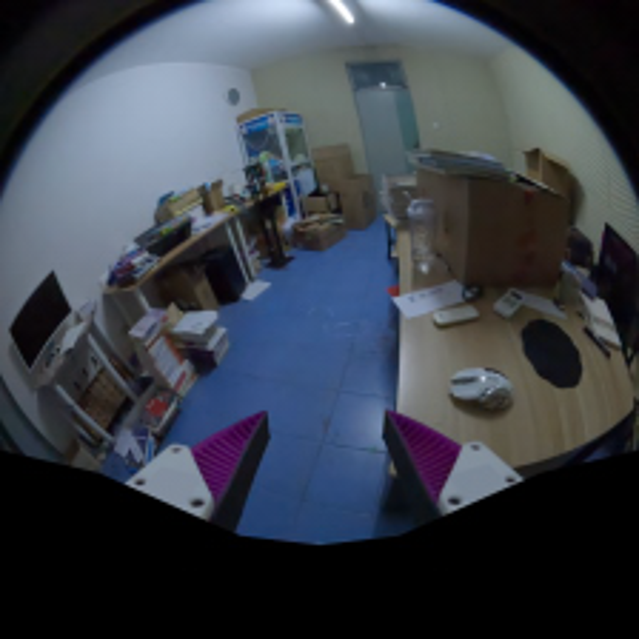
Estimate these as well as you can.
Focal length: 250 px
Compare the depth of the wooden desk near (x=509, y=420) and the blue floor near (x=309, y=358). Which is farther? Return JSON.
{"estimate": "blue floor"}
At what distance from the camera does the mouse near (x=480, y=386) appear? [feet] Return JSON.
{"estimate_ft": 1.1}
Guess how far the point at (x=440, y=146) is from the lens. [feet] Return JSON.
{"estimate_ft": 8.8}
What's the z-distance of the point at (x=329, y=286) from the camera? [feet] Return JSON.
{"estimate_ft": 7.0}
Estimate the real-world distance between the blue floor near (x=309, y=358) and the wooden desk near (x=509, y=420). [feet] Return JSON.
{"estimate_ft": 4.2}
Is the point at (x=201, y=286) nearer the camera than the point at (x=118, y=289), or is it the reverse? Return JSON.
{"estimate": "point at (x=118, y=289)"}
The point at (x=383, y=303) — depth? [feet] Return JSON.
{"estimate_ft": 5.9}
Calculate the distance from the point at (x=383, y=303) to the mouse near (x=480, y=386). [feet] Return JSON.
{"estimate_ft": 4.9}
